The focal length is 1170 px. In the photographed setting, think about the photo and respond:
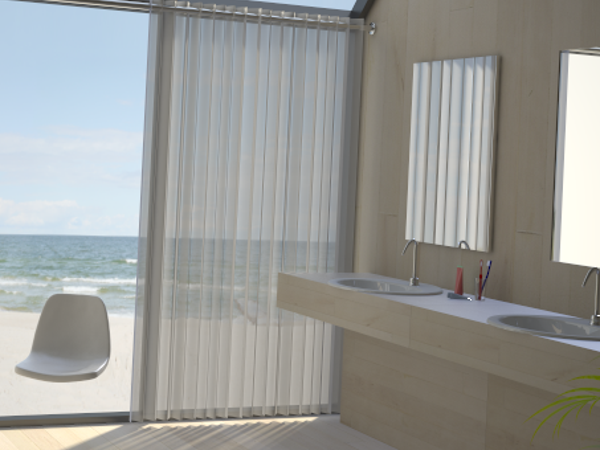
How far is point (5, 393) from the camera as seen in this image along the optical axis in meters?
15.7

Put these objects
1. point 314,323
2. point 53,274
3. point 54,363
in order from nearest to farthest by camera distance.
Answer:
point 54,363 < point 314,323 < point 53,274

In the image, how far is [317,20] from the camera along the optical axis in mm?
6041

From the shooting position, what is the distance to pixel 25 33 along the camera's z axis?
15405 mm

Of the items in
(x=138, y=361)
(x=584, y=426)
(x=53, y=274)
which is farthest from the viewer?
(x=53, y=274)

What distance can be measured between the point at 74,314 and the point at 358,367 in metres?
1.51

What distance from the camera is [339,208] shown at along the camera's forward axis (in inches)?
243

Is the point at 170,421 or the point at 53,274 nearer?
the point at 170,421

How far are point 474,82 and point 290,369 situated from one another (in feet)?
5.81

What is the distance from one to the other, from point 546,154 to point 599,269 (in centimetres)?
67

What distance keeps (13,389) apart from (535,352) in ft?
41.1

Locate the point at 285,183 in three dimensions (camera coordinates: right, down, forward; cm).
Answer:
(-8, -21, 602)

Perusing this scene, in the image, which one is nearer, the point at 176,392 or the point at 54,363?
the point at 54,363

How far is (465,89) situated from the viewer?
17.9 ft

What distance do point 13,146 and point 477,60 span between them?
11118 mm

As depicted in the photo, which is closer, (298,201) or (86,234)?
(298,201)

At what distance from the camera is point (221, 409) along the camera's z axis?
235 inches

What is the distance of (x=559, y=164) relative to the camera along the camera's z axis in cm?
493

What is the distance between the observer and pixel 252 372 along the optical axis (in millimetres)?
6011

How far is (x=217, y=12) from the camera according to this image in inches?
227

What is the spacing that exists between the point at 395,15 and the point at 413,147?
0.72m

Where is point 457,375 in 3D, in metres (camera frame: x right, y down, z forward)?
(0.68, 0.65, 5.30)

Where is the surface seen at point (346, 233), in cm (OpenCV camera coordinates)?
(24, 4, 623)
